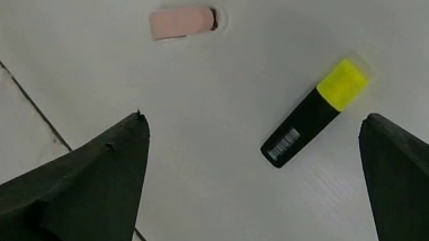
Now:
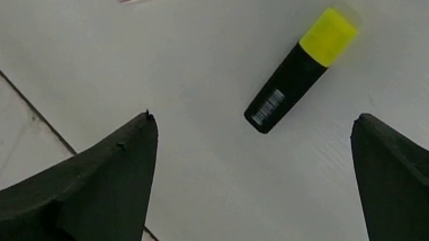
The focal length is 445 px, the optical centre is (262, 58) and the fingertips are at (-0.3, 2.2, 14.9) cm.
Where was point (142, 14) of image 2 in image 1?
[173, 52]
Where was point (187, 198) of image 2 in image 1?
[198, 224]
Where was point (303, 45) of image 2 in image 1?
[320, 90]
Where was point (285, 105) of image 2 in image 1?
[300, 142]
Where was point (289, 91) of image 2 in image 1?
[304, 131]
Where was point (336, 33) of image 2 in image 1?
[349, 82]
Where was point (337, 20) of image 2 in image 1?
[351, 71]
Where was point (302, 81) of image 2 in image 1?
[317, 122]
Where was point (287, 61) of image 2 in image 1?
[304, 104]
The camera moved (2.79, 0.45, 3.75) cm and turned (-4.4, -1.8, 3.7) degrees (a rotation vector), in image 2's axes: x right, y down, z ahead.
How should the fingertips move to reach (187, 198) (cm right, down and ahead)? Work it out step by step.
Same point in image 1: (198, 224)
Lens distortion: small
With the camera's turn undone = (198, 224) rotated by (4.4, 1.8, -3.7) degrees = (223, 189)
Parallax in x = 223 − 187 = 36 px
Pixels from centre = 223 − 262 = -39 px
Depth = (focal length × move right − pixels from centre × move ahead) / parallax = (445 × 2.79 − (-39) × 3.75) / 36 = (1241.55 − (-146.25)) / 36 = 1387.8 / 36 = 38.5 cm
Right of the camera ≈ -6.6 cm
Down from the camera ≈ 12.3 cm
Offset = (right, down, depth) − fingertips = (-6.6, 12.3, 38.5) − (-0.3, 2.2, 14.9) = (-6.3, 10.1, 23.6) cm
Is that point where the fingertips would close? no
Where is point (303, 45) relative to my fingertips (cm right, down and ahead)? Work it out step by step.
Same point in image 1: (320, 90)
Lens distortion: small
With the camera's turn undone = (320, 90) rotated by (4.4, 1.8, -3.7) degrees = (335, 52)
Parallax in x = 335 − 303 = 32 px
Pixels from centre = 335 − 262 = 73 px
Depth = (focal length × move right − pixels from centre × move ahead) / parallax = (445 × 2.79 − 73 × 3.75) / 32 = (1241.55 − 273.75) / 32 = 967.8 / 32 = 30.2 cm
Right of the camera = (x − centre x) × depth / focal length = (303 − 262) × 30.2 / 445 = 2.8 cm
Down from the camera = (y − centre y) × depth / focal length = (45 − 58) × 30.2 / 445 = -0.9 cm
Offset = (right, down, depth) − fingertips = (2.8, -0.9, 30.2) − (-0.3, 2.2, 14.9) = (3.1, -3.1, 15.3) cm
Is that point where the fingertips would close? no
